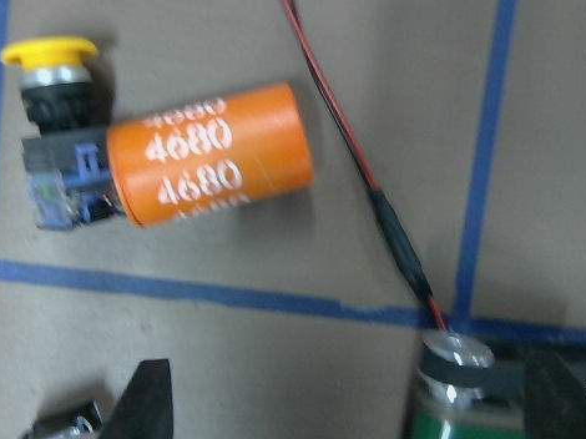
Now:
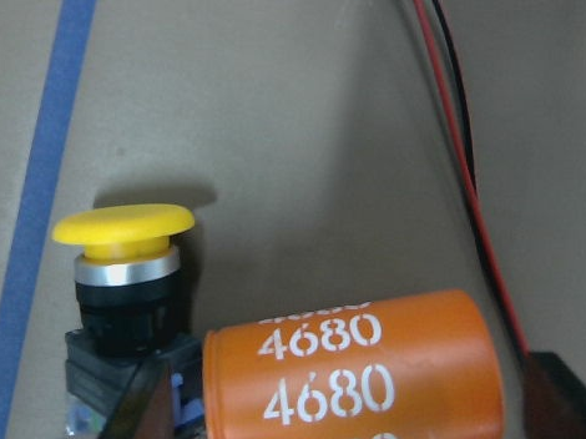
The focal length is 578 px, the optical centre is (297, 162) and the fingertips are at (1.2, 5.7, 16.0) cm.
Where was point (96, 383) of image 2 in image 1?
[40, 153]
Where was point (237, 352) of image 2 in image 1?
[131, 131]
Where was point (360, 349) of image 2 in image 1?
[213, 124]
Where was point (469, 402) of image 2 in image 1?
[287, 149]
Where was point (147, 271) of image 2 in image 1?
[65, 76]
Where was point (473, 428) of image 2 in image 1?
[292, 165]
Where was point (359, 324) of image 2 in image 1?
[213, 109]
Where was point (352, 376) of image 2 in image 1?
[208, 140]
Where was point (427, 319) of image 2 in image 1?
[260, 104]
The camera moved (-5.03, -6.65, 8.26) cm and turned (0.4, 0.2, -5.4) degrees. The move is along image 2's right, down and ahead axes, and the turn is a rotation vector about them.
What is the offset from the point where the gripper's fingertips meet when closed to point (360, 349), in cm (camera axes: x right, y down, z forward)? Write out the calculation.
Match in image 1: (213, 124)
Lens distortion: small
Without the rotation = (213, 124) rotated by (-0.4, -0.2, 5.4) degrees = (215, 120)
Disparity in y = 120 - 349 = -229 px
Pixels from centre = 120 - 162 = -42 px
Depth = (focal length · move down - pixels from centre · move ahead) / disparity = (578 · (-6.65) - (-42) · 8.26) / (-229) = (-3843.7 - (-346.92)) / (-229) = -3496.78 / (-229) = 15.3 cm
Right of the camera = (x - centre x) · depth / focal length = (360 - 297) · 15.3 / 578 = 1.7 cm
Down from the camera = (y - centre y) · depth / focal length = (349 - 162) · 15.3 / 578 = 5.0 cm
Offset = (right, down, depth) - fingertips = (1.7, 5.0, 15.3) - (1.2, 5.7, 16.0) = (0.5, -0.7, -0.7) cm
Between the fingers? yes
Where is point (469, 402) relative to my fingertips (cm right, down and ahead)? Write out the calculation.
Match in image 1: (287, 149)
Lens distortion: small
Without the rotation = (287, 149) rotated by (-0.4, -0.2, 5.4) degrees = (286, 152)
Disparity in y = 152 - 402 = -250 px
Pixels from centre = 152 - 162 = -10 px
Depth = (focal length · move down - pixels from centre · move ahead) / disparity = (578 · (-6.65) - (-10) · 8.26) / (-250) = (-3843.7 - (-82.6)) / (-250) = -3761.1 / (-250) = 15.0 cm
Right of the camera = (x - centre x) · depth / focal length = (469 - 297) · 15.0 / 578 = 4.5 cm
Down from the camera = (y - centre y) · depth / focal length = (402 - 162) · 15.0 / 578 = 6.2 cm
Offset = (right, down, depth) - fingertips = (4.5, 6.2, 15.0) - (1.2, 5.7, 16.0) = (3.3, 0.5, -1.0) cm
Between the fingers? maybe
